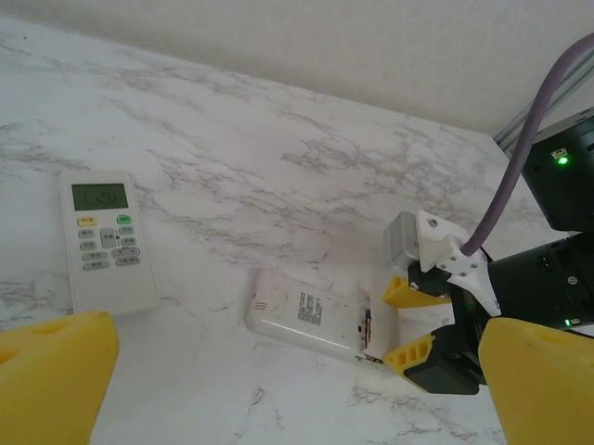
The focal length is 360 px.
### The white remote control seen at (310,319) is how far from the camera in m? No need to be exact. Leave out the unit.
0.30

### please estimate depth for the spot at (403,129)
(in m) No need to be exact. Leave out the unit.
0.63

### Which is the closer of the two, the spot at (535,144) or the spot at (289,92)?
spot at (535,144)

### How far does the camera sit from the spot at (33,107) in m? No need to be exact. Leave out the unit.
0.34

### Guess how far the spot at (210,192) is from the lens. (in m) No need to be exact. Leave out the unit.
0.36

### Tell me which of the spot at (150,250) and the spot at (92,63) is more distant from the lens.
spot at (92,63)

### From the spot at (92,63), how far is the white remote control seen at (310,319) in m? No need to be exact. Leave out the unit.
0.37

